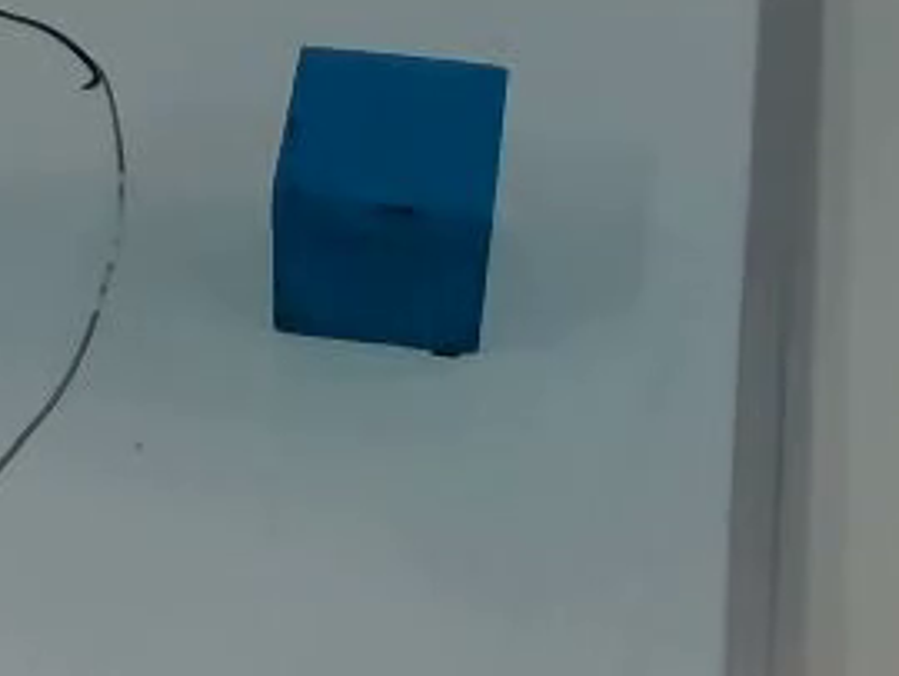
Q1. To pick up the blue cube, how wide is it across (mm)? Number only.
A1. 48

